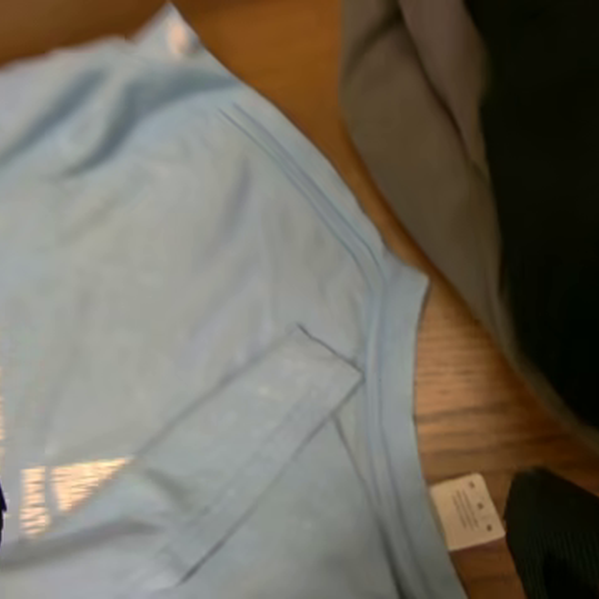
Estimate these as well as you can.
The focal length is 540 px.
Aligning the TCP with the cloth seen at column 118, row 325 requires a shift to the left.
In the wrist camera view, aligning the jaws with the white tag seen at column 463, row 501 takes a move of 8.9 centimetres to the right and 10.2 centimetres down.
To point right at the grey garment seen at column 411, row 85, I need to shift 6.7 centimetres to the right and 5.8 centimetres up.
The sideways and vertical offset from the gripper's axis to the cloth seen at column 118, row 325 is 7.5 centimetres to the left and 6.7 centimetres down.
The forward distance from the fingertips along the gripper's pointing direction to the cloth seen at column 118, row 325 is 19.3 centimetres.
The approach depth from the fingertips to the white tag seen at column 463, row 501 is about 10.0 centimetres.
